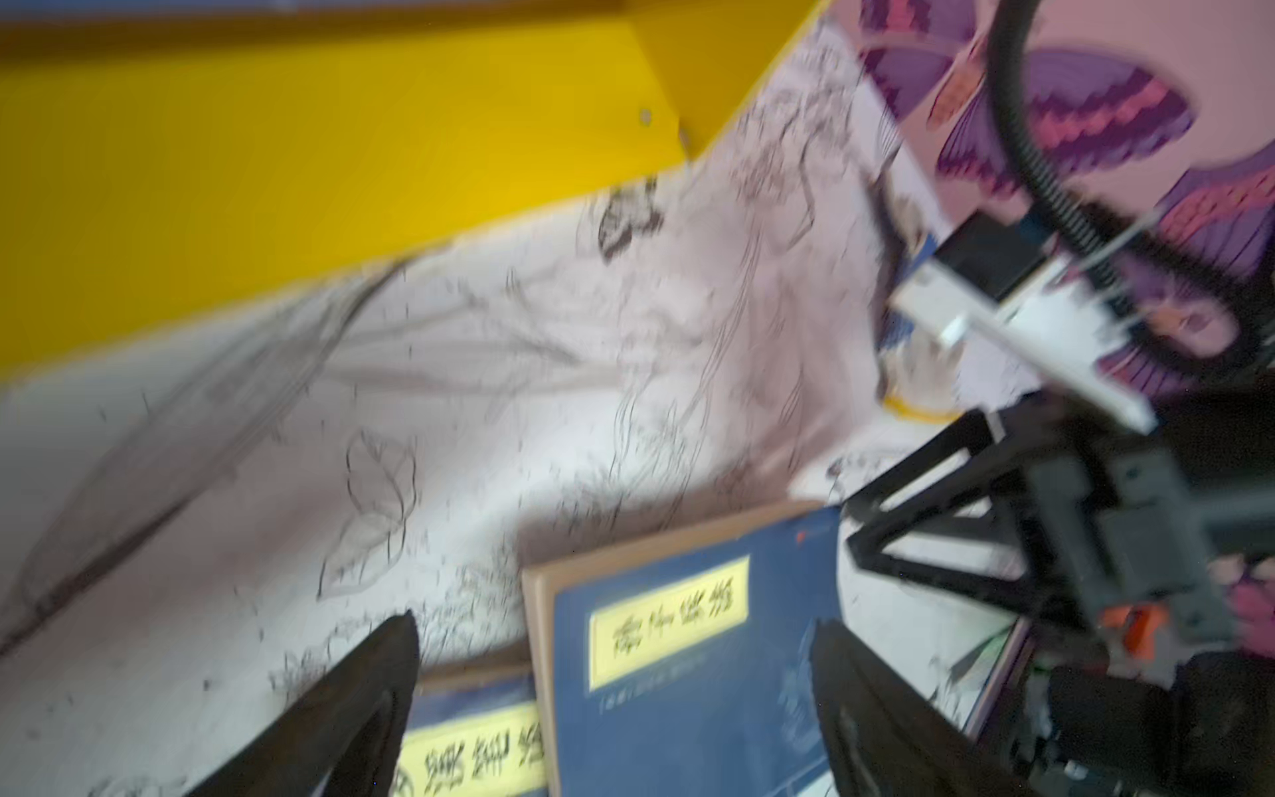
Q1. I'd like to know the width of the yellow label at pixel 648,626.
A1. 3cm.

